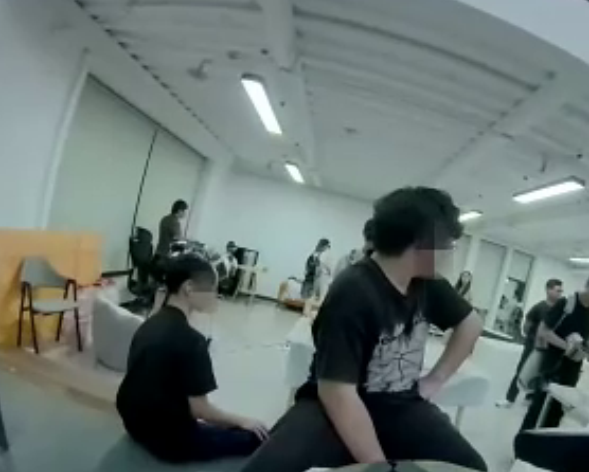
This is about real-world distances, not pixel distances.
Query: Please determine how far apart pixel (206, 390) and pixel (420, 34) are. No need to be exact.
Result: Roughly 2.4m.
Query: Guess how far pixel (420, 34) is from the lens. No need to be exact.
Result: Roughly 2.0m.
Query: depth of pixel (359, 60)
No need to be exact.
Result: Roughly 2.5m.
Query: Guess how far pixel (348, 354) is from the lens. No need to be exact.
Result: Roughly 0.8m.
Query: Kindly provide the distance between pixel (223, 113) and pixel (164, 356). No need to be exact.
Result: Roughly 3.9m.
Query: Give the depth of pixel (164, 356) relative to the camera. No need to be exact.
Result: Roughly 1.2m.
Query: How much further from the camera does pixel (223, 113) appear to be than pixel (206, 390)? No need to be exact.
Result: Roughly 3.3m.
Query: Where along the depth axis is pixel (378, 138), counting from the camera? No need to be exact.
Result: Roughly 3.9m.
